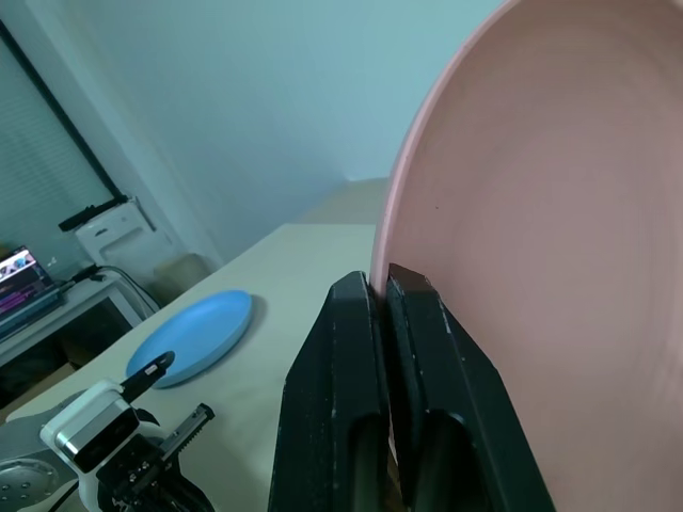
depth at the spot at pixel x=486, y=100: 0.108m
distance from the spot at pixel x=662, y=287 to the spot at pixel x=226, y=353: 0.490m
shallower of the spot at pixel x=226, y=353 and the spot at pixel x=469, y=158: the spot at pixel x=469, y=158
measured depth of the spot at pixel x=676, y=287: 0.161m
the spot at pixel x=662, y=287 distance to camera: 0.158m
